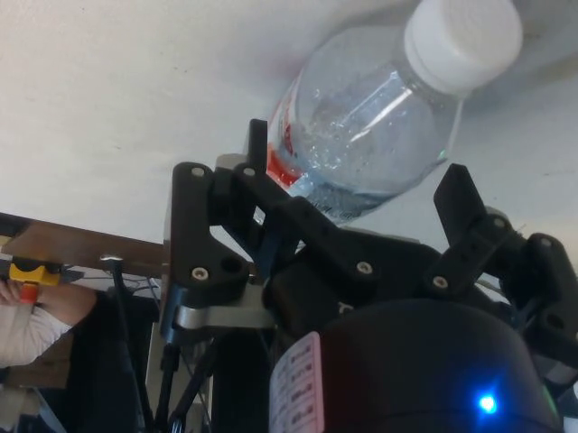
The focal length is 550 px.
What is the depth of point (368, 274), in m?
0.137
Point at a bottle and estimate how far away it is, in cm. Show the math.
Position in the image: (369, 118)
Edge pixels: (323, 43), (455, 135)
Apparent span = √((455 - 323)² + (135 - 43)²) = 161 px
Actual span ≈ 6.0 cm
Distance = focal length × actual span / apparent span = 550 × 6.0 / 161 = 20.5 cm
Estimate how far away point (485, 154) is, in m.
0.329
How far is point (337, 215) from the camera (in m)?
0.255
